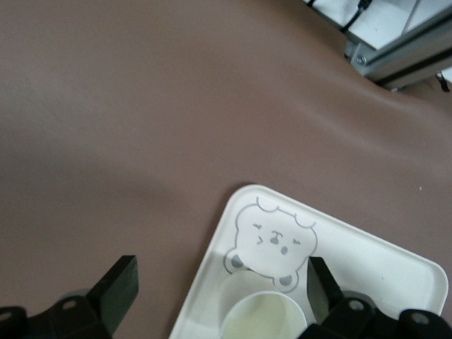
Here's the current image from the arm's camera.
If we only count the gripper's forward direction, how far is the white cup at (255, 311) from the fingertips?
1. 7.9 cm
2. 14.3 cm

2.

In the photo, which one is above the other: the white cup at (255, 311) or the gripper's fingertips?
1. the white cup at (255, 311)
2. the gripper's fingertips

2.

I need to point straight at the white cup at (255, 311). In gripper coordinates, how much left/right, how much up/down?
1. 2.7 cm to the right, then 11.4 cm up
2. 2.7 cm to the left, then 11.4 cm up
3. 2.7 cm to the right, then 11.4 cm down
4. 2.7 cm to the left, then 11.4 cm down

3.

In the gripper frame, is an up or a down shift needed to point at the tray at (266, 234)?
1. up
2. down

2.

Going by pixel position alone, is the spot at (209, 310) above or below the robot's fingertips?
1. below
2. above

1.

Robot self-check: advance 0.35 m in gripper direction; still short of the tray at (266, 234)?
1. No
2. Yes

1.

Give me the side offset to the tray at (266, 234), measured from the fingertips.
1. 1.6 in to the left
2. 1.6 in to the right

2.

